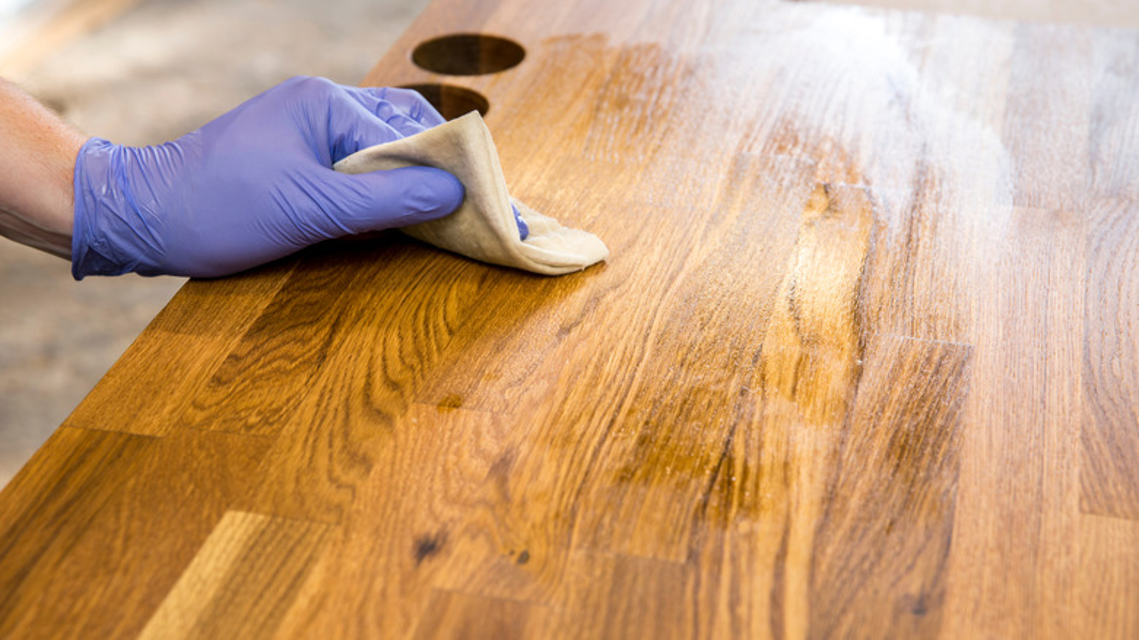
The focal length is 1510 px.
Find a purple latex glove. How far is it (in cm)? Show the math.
Pixel: (253, 183)
Edges: (75, 227), (440, 122)
Apparent size = sqrt((440 - 75)^2 + (227 - 122)^2) = 380 px
Physical size ≈ 17.1 cm
Distance = focal length * physical size / apparent size = 1510 * 17.1 / 380 = 68.0 cm
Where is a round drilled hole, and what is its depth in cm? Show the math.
Pixel: (468, 54)
Edges: (412, 56), (524, 53)
Apparent size = sqrt((524 - 412)^2 + (56 - 53)^2) = 112 px
Physical size ≈ 6.5 cm
Distance = focal length * physical size / apparent size = 1510 * 6.5 / 112 = 87.6 cm
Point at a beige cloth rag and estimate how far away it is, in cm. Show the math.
Pixel: (482, 202)
Edges: (386, 143), (578, 269)
Apparent size = sqrt((578 - 386)^2 + (269 - 143)^2) = 230 px
Physical size ≈ 10.1 cm
Distance = focal length * physical size / apparent size = 1510 * 10.1 / 230 = 66.3 cm
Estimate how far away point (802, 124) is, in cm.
77.3
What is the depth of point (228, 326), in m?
0.650
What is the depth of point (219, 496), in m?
0.572
